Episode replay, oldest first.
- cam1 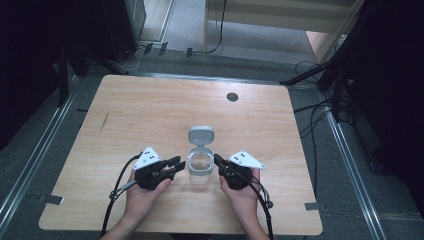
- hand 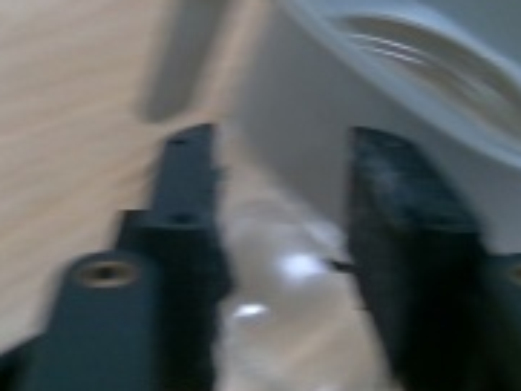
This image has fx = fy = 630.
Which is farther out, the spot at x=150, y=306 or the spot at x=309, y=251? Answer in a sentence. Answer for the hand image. The farther one is the spot at x=309, y=251.
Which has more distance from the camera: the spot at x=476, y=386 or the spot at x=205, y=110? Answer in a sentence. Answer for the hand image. The more distant is the spot at x=205, y=110.
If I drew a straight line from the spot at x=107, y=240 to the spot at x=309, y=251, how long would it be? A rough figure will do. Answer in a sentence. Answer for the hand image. The distance is about 7 cm.
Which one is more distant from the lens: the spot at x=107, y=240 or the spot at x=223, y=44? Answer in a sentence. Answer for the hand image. That would be the spot at x=223, y=44.
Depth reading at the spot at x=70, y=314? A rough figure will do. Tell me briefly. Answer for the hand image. Maybe 7 cm.
